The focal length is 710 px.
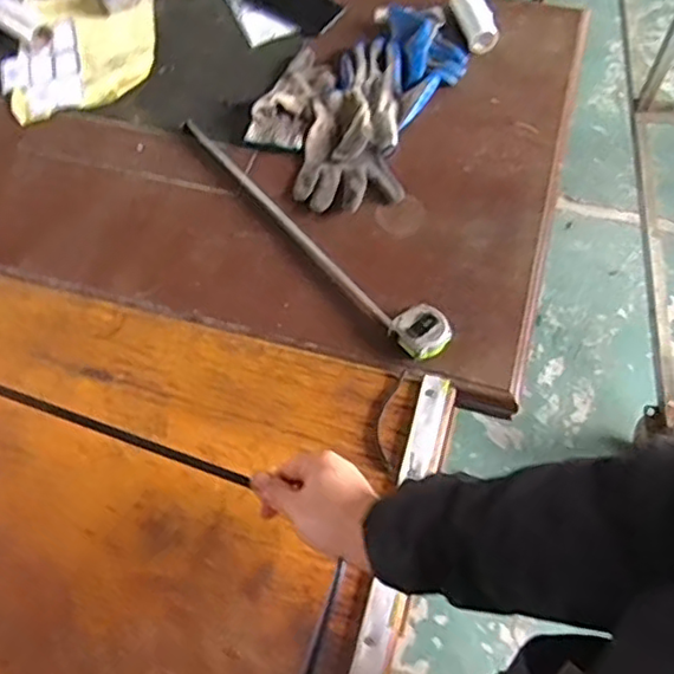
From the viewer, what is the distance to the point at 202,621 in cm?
69.3

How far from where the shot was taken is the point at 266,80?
1.05 meters

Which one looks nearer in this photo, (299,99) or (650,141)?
(299,99)

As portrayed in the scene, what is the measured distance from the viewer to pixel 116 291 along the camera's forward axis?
2.848 feet

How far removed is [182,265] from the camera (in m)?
0.89

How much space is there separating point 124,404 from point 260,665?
315mm

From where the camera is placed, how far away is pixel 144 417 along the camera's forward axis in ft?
2.61

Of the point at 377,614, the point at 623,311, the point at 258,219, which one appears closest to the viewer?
the point at 377,614

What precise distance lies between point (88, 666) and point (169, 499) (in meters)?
0.17

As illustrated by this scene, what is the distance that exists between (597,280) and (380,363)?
1089mm

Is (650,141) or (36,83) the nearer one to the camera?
(36,83)

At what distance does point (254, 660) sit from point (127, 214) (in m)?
0.57

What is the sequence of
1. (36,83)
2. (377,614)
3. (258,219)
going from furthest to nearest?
(36,83)
(258,219)
(377,614)

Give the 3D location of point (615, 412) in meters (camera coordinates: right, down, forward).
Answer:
(0.620, 0.167, 1.581)

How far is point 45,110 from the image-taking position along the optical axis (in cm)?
102.1

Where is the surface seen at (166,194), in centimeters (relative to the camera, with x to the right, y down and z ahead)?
(-22.6, -18.8, 93.9)

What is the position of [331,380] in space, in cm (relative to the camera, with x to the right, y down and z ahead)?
(-0.6, 4.9, 80.4)

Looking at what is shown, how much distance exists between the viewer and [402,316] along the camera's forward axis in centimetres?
80.6

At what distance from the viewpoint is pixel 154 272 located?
0.88 m

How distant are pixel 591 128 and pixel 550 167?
116.2 cm

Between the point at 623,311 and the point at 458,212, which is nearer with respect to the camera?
the point at 458,212

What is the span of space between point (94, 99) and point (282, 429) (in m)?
0.59

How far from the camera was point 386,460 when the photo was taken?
0.76 meters
